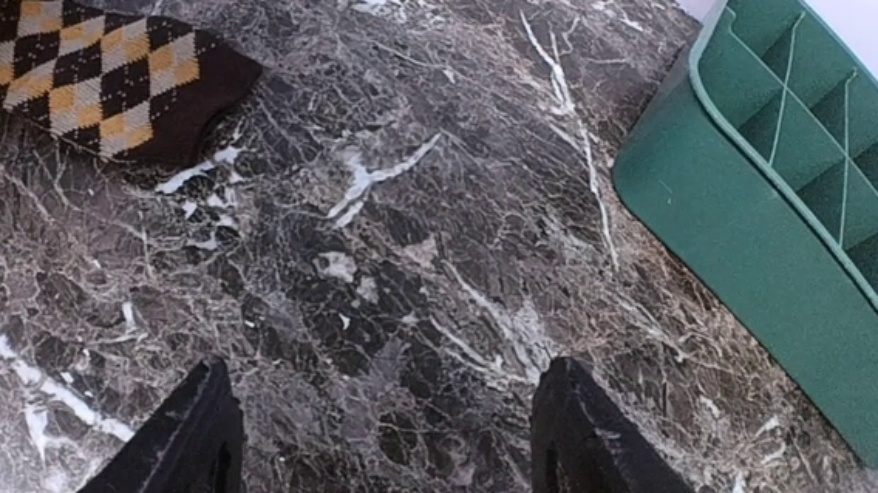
(1) How far does the hand need to go straight ahead to be even with the sock (inches)? Tell me briefly.
Solution: The gripper's remaining advance to be level with the sock is 6.1 inches.
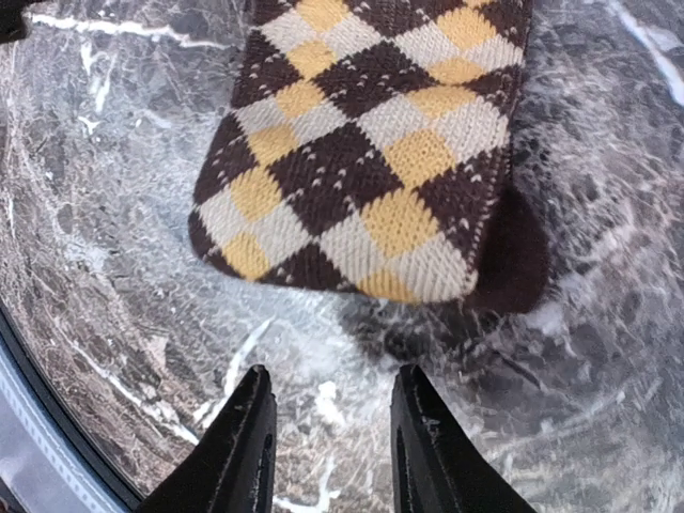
(2) How far does the hand need to go straight ahead to be even with the sock seen at (355, 173) (inches)? Tell me briefly.
Solution: The gripper's remaining advance to be level with the sock seen at (355, 173) is 0.9 inches.
